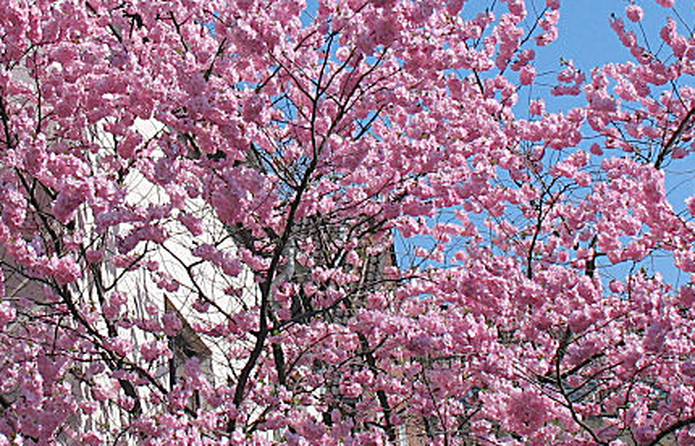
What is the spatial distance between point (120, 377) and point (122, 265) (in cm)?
89

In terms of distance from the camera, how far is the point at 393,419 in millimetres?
7427

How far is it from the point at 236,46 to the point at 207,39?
788 millimetres

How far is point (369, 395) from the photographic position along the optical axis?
7256 mm

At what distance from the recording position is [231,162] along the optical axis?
20.8ft

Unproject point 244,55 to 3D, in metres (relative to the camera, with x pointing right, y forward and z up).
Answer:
(-0.42, 6.27, 0.69)

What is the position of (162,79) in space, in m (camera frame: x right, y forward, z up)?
(-0.84, 6.90, 0.65)

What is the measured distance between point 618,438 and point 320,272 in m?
1.75

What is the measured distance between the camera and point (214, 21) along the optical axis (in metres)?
7.20

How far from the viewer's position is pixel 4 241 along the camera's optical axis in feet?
22.0

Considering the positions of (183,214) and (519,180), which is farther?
(519,180)

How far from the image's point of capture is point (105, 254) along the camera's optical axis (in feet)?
22.8

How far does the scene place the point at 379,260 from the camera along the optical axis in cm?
844

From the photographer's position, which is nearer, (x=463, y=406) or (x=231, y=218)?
(x=231, y=218)

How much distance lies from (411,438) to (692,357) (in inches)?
123

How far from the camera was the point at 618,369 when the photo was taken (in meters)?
6.46

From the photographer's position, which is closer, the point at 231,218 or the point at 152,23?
the point at 231,218

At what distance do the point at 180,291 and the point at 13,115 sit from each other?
3306mm

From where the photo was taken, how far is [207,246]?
20.4ft

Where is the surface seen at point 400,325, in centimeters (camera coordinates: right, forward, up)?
(22, 666, -44)

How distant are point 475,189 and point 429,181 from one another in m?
0.20
